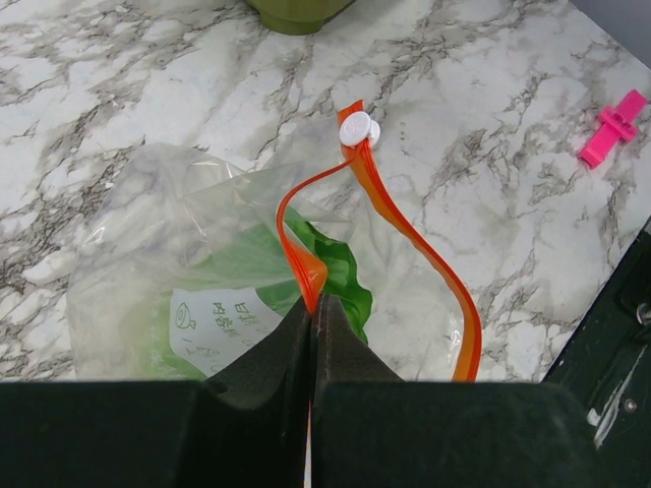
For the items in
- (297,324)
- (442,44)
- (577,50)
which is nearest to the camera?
(297,324)

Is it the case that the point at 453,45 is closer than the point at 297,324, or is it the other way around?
the point at 297,324

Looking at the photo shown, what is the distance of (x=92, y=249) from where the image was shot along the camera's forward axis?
0.367 m

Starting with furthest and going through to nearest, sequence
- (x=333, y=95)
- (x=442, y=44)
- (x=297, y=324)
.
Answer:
(x=442, y=44)
(x=333, y=95)
(x=297, y=324)

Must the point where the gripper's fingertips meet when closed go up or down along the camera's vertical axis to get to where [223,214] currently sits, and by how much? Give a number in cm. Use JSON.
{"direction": "up", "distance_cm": 4.7}

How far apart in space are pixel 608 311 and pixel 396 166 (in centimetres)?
26.7

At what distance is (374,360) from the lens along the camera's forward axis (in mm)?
89

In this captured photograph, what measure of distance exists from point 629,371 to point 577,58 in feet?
1.340

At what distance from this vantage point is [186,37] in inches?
18.33

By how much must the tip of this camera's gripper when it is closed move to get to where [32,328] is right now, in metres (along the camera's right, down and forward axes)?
(-0.220, 0.044, 0.188)

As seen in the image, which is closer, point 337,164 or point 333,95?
point 337,164

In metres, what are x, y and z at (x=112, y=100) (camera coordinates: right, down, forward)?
(-0.201, -0.136, 0.421)

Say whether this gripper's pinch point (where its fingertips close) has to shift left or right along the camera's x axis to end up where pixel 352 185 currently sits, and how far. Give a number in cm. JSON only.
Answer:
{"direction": "right", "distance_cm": 3.0}

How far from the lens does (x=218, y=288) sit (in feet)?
1.187

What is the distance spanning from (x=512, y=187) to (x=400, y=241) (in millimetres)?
154

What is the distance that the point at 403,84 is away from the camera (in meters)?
0.500

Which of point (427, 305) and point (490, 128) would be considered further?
point (490, 128)

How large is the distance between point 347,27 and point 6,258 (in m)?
0.417

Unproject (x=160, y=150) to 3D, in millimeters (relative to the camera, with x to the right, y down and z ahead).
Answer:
(-153, -86, 412)

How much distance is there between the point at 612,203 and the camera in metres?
0.498

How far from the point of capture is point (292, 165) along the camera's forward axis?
1.422 feet

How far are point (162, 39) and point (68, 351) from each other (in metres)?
0.318

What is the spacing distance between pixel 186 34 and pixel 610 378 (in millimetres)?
553

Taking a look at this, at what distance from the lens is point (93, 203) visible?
38.2 centimetres

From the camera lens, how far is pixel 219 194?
1.335 feet

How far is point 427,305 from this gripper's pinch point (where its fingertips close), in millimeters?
279

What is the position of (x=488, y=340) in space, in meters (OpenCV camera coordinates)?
(0.153, 0.090, 0.407)
